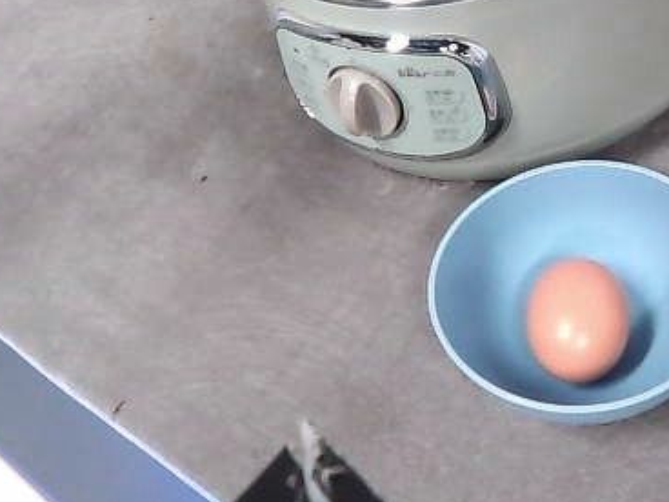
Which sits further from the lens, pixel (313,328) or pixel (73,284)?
pixel (73,284)
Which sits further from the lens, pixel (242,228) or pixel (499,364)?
pixel (242,228)
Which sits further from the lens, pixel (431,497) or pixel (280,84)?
pixel (280,84)
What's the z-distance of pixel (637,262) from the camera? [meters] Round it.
0.38
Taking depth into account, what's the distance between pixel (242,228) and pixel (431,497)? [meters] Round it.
0.20
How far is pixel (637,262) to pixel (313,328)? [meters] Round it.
0.16
